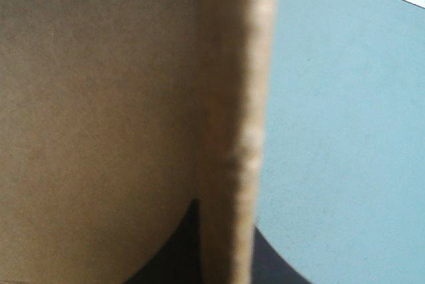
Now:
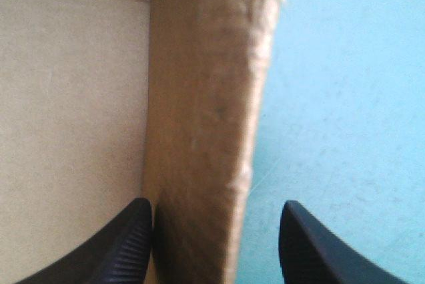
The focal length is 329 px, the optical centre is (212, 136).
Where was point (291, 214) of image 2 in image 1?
on the gripper
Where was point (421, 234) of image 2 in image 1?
[271, 171]
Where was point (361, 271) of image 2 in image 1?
on the gripper
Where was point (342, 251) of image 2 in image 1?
on the gripper
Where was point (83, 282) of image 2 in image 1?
on the gripper
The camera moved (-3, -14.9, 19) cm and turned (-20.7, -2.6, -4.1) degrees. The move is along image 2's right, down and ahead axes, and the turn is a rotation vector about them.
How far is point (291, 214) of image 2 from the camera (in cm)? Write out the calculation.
Match in image 1: it moves with the camera, so can't triangulate
Depth ~ 10.6 cm
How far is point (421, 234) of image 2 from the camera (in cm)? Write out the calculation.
Match in image 1: (271, 171)
Lens distortion: small
With the camera's turn undone = (271, 171) rotated by (20.7, 2.6, 4.1) degrees = (290, 55)
Disparity in y = 55 - 234 = -179 px
Pixels from centre = 55 - 136 = -81 px
Depth = (focal length * move down - pixels from centre * move ahead) / disparity = (329 * (-14.9) - (-81) * 19) / (-179) = (-4902.1 - (-1539)) / (-179) = -3363.1 / (-179) = 18.8 cm
